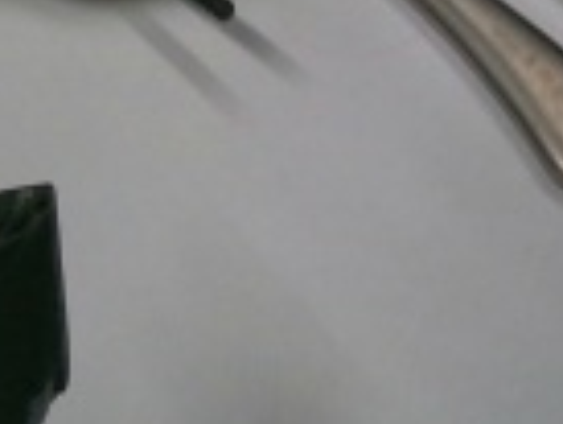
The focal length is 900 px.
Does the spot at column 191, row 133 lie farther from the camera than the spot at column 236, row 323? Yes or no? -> yes
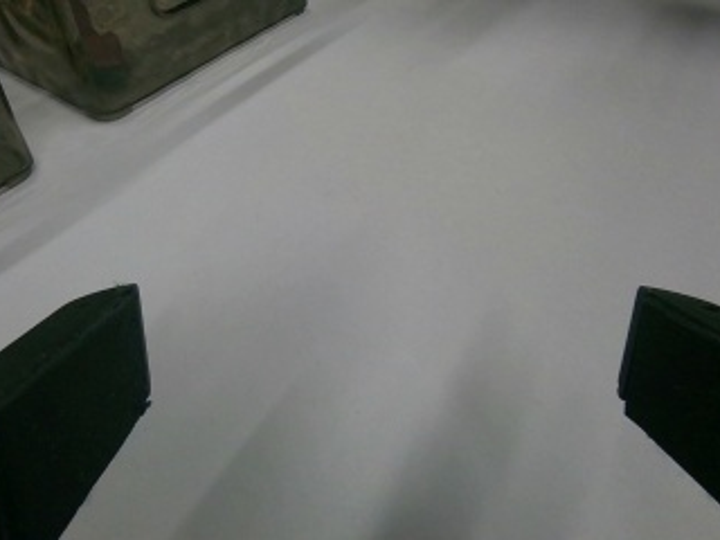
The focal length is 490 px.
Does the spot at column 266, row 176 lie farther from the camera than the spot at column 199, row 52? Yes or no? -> no
